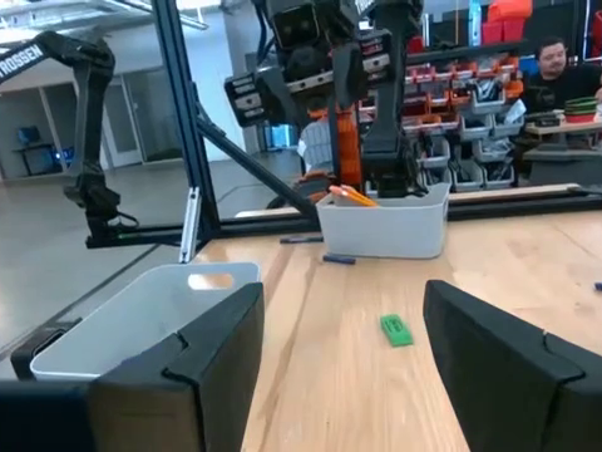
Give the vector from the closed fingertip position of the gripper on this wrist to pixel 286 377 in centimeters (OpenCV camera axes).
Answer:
(-2.5, 12.2, 26.8)

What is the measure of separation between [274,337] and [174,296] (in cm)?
13.1

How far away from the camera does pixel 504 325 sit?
7.6cm

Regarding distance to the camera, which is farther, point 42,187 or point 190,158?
point 42,187

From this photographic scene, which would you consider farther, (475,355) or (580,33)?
(580,33)

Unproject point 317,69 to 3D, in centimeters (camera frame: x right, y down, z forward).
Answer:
(1.8, -16.5, 42.6)

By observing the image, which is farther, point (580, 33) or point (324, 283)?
point (580, 33)

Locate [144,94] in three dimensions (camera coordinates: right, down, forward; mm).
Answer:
(-1882, -1580, 4872)

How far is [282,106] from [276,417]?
29.3 cm

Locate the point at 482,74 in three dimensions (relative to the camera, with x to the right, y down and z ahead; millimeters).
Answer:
(915, -763, 2024)

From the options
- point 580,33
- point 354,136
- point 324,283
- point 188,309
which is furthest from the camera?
point 580,33

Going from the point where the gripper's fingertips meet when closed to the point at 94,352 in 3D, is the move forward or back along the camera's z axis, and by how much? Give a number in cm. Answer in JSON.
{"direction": "forward", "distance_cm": 26.4}

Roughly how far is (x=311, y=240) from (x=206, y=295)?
282 mm

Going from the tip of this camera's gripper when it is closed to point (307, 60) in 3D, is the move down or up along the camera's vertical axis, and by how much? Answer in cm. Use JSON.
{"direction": "up", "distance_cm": 19.1}

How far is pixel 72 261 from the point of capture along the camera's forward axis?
345.2cm

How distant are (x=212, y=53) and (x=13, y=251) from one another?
304.6 centimetres

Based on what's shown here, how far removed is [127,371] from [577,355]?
0.231ft

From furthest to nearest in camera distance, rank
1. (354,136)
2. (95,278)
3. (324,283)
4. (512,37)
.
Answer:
1. (95,278)
2. (354,136)
3. (512,37)
4. (324,283)

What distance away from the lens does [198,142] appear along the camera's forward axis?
748 mm

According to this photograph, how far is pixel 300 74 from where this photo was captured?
426 millimetres

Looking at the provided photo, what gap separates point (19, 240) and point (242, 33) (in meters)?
3.406

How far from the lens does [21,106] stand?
191.79 inches

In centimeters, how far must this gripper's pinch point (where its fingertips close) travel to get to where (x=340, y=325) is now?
35.2

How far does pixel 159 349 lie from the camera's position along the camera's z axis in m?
0.067

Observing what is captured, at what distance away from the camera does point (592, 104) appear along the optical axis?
6.937 feet

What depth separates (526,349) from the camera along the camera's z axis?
0.066 m

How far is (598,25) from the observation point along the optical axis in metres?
3.453
